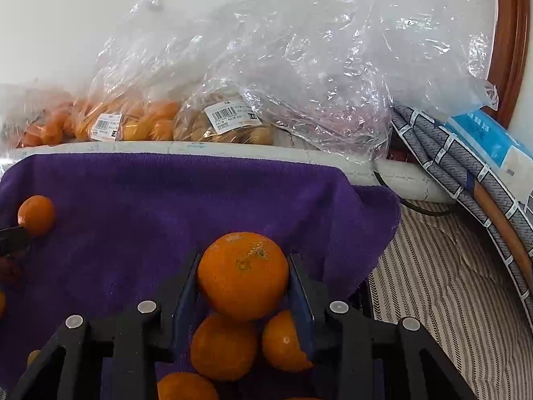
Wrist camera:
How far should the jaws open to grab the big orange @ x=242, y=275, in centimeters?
3.9 centimeters.
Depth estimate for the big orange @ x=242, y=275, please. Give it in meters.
0.095 meters.
